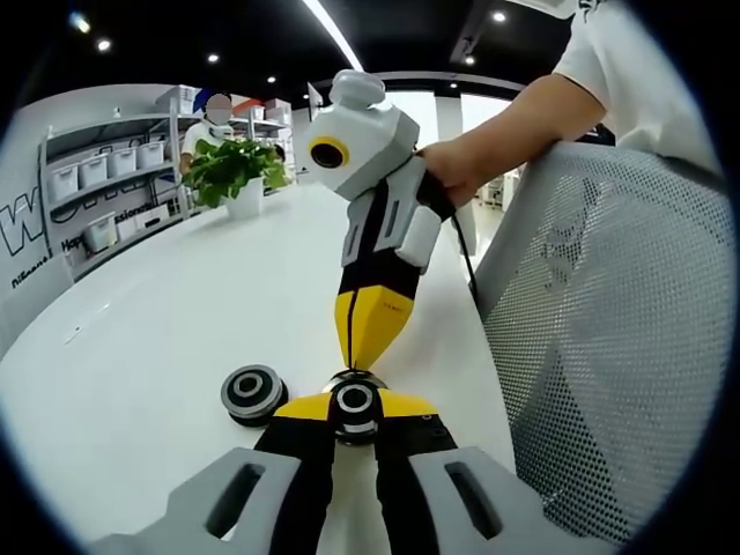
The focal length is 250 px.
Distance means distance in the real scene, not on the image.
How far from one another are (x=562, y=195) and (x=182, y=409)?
14.27 inches

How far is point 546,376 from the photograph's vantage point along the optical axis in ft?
0.423

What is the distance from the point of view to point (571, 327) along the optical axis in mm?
127

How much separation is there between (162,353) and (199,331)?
50mm

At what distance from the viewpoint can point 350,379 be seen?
13.2 centimetres

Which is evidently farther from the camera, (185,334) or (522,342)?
(185,334)

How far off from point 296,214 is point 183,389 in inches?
23.47

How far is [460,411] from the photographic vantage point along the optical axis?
127 millimetres

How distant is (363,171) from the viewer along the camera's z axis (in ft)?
0.515

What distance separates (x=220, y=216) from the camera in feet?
2.782

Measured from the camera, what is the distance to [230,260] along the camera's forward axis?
37.7 cm

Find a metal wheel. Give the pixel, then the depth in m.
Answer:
(354, 402), 0.124 m

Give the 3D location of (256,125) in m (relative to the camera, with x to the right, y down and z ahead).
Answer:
(-1.746, -2.511, 3.036)

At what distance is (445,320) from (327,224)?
0.387m

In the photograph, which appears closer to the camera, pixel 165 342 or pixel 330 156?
pixel 330 156

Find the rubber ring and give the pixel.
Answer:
[354,434]

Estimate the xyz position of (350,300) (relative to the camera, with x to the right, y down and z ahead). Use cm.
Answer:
(-0.9, 1.1, 14.9)

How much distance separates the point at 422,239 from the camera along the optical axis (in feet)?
0.429

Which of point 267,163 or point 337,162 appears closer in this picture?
point 337,162
